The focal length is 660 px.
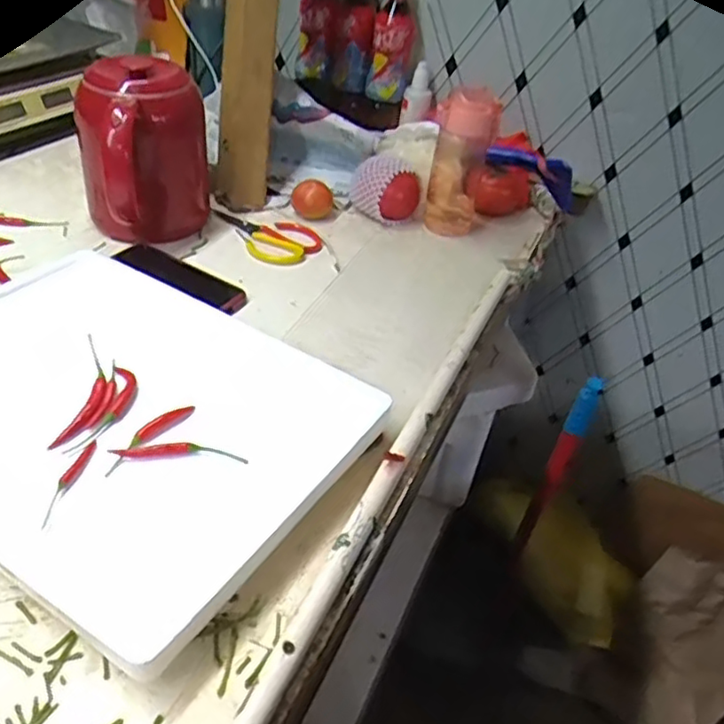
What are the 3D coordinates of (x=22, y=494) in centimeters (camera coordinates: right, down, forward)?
(-24.6, 9.6, 48.1)

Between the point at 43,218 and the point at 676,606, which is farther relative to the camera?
the point at 676,606

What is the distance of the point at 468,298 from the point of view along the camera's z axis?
2.566 ft

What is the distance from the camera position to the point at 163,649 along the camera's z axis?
15.63 inches

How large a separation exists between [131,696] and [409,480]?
263 millimetres

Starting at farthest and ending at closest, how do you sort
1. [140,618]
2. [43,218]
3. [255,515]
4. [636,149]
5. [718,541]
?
[718,541], [636,149], [43,218], [255,515], [140,618]

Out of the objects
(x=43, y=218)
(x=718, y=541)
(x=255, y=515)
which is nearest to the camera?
(x=255, y=515)

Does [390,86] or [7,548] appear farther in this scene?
[390,86]

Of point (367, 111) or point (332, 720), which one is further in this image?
point (367, 111)

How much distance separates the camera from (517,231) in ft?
3.17

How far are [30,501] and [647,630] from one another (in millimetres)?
1360

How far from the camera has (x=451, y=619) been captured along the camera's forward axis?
1.25 meters

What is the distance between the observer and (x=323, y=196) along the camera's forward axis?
908 mm

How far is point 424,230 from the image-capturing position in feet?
3.07

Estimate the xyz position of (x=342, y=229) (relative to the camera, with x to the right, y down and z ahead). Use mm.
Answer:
(-26, -181, 905)

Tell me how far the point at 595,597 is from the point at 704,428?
398mm

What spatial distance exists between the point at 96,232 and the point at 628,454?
1.08m

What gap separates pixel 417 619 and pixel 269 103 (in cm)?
92.5

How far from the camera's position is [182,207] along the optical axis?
2.784ft

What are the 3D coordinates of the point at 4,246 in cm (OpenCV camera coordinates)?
(-42.2, -13.7, 78.2)

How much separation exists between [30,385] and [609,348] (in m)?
1.02

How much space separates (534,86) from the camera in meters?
1.01

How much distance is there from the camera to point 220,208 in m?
0.93
